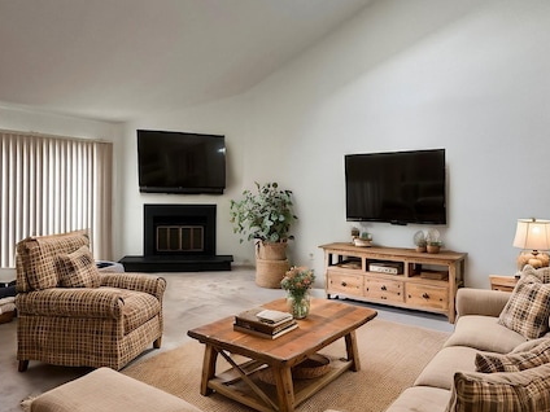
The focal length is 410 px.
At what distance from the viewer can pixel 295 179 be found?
577 centimetres

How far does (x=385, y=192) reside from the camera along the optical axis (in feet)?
15.9

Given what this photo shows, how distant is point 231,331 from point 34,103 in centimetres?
398

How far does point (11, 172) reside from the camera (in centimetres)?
488

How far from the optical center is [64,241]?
3.16 m

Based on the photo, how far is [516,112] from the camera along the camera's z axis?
13.6 ft

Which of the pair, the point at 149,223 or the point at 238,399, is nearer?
the point at 238,399

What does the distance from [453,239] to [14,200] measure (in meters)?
5.19

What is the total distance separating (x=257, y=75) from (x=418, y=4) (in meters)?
2.26

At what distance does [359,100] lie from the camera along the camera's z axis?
5102 millimetres

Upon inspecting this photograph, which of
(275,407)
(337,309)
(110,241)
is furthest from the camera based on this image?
(110,241)

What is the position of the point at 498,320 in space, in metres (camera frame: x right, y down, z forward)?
(1.40, 0.72, 2.72)

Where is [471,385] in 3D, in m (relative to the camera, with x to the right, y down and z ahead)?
(0.53, 0.48, 1.17)

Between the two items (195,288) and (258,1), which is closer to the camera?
(258,1)

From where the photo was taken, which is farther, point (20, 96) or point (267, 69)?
point (267, 69)

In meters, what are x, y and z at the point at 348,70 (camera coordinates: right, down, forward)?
(0.92, -1.72, 5.19)

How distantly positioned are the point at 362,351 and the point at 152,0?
3.44 m

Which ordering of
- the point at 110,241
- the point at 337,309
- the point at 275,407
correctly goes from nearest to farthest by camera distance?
the point at 275,407, the point at 337,309, the point at 110,241

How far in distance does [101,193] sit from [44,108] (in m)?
1.55

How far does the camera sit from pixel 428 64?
15.2 feet

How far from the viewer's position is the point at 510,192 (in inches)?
166

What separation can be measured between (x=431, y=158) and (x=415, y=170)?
20cm

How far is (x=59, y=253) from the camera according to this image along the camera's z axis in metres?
3.04
